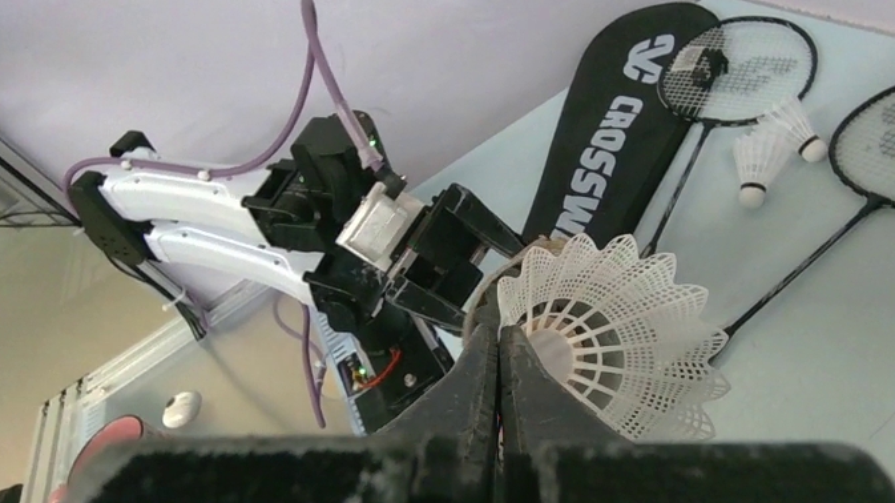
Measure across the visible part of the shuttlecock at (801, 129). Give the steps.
True span ≈ 7.9 cm
Edge pixels: (773, 108), (827, 149)
Span in pixels = sqrt((827 - 773)^2 + (149 - 108)^2) = 68 px
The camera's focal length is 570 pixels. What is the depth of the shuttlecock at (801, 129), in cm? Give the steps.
Depth = focal length * true span / span in pixels = 570 * 7.9 / 68 = 66.2 cm
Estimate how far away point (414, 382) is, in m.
0.643
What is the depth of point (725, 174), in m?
0.683
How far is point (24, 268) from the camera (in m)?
1.347
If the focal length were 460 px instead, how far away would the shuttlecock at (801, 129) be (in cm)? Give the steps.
Depth = focal length * true span / span in pixels = 460 * 7.9 / 68 = 53.4 cm
